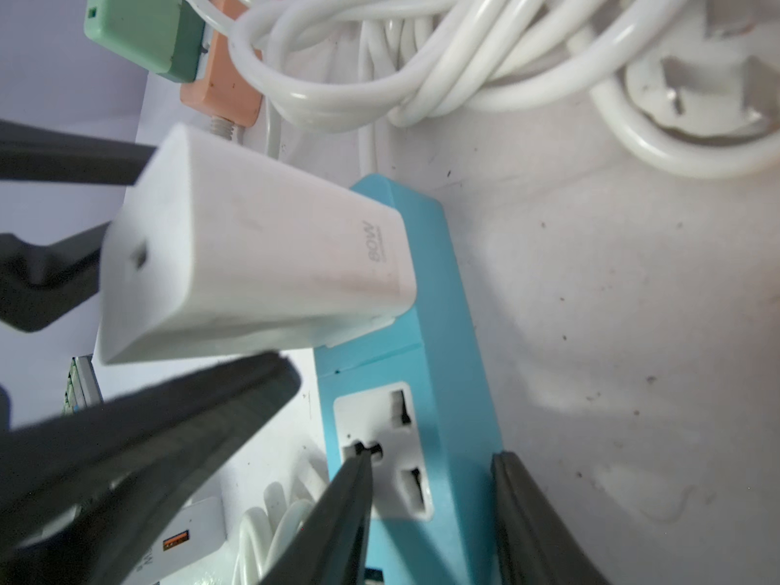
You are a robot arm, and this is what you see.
Q1. Up or down, going by the wrist camera, to point the end effector at the blue power strip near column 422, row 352?
A. up
B. down
A1. A.

Q2. sideways move needed to align with the white plug near column 250, row 259?
A. left: 3.1 centimeters
B. right: 3.1 centimeters
A2. A.

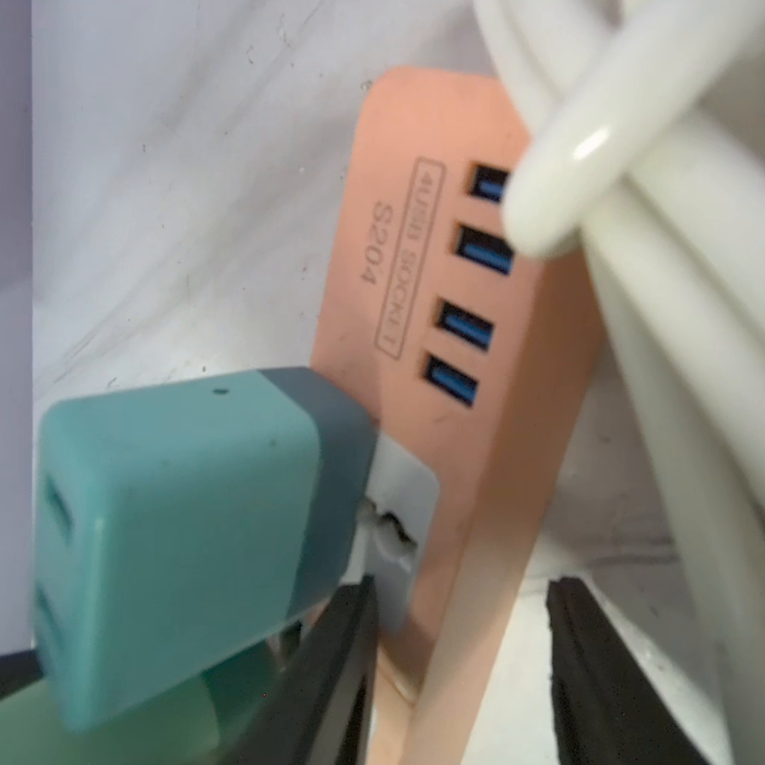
Q3. Up or down, going by the wrist camera, to point the end effector at the teal plug near column 205, row 479?
A. down
B. up
A3. B.

Q4. sideways move needed to align with the teal plug near column 205, row 479?
A. left: 3.6 centimeters
B. right: 3.6 centimeters
A4. A.

